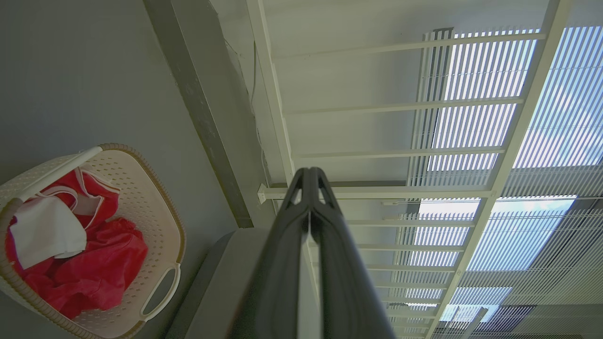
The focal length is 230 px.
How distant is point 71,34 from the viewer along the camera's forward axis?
39.4 cm

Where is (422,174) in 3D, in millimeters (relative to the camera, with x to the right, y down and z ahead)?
(541, 56, 1008)

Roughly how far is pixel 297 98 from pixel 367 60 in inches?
13.11

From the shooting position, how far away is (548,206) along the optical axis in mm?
1093

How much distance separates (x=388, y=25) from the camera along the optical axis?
0.79 meters

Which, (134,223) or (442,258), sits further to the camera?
(442,258)

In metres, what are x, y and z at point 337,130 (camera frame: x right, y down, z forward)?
(0.173, -0.145, 1.072)

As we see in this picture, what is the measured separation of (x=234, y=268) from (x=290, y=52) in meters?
0.78

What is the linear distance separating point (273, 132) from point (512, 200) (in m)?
1.23

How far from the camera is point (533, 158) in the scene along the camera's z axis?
976mm

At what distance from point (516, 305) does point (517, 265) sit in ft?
1.63

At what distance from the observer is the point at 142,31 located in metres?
0.55

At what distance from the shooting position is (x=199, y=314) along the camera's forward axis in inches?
21.64

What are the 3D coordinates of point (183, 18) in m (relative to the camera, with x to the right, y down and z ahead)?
(-0.310, -0.381, 0.598)

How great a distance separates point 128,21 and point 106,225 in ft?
1.50

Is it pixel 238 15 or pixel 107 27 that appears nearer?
pixel 107 27

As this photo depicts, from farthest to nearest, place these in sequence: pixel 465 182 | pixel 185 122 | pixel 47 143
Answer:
pixel 465 182 → pixel 185 122 → pixel 47 143

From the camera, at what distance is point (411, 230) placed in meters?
1.15

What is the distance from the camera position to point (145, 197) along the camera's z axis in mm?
441

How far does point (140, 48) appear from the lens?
546 mm

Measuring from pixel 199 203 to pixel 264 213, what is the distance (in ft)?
1.43

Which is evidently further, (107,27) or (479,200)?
(479,200)

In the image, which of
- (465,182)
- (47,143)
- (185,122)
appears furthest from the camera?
(465,182)
